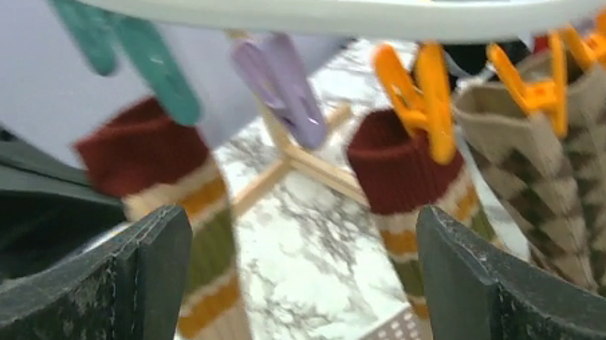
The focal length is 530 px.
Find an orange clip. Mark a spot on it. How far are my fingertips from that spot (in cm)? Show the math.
Where the fingertips would meet: at (299, 218), depth ≈ 14.9 cm
Orange clip: at (421, 109), depth ≈ 22.6 cm
Forward = object depth - fingertip depth = 22.6 - 14.9 = 7.7 cm
Right of the fingertips ≈ 4.9 cm
Down from the fingertips ≈ -3.7 cm
Total distance = sqrt(forward^2 + right^2 + down^2) = sqrt(7.7^2 + 4.9^2 + (-3.7)^2) = 9.8 cm
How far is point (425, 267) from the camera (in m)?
0.14
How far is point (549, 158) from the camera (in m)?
0.25
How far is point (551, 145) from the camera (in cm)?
25.3
